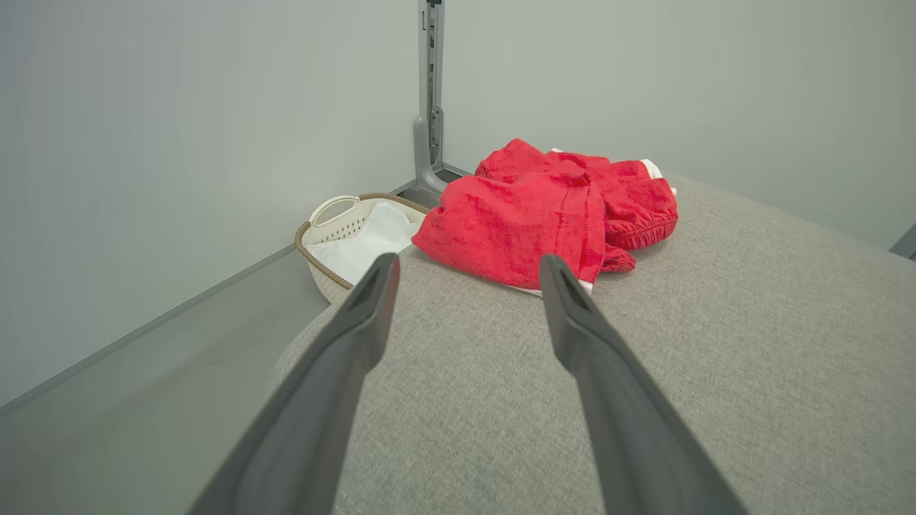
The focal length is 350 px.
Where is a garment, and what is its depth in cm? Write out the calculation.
Position in the image: (549, 208)
Opposite edges: (439, 201), (666, 238)
Size in the image = sqrt((666 - 439)**2 + (238 - 201)**2) = 230 px
Real size ~ 19.1 cm
Depth = focal length * real size / size in the image = 350 * 19.1 / 230 = 29.1 cm
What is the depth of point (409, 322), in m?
0.243
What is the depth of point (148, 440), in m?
0.422
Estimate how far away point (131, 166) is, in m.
0.433
